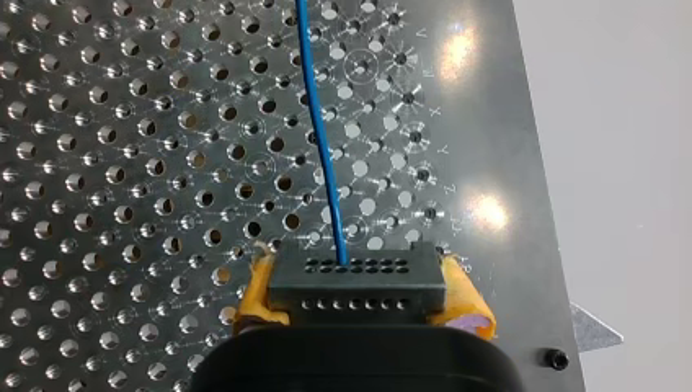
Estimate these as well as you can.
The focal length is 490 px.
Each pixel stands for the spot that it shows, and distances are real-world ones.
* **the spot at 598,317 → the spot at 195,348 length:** 215 mm
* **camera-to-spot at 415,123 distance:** 250 mm
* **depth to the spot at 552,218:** 253 mm
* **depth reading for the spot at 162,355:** 247 mm
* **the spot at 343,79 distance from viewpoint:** 248 mm
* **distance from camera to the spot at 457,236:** 251 mm
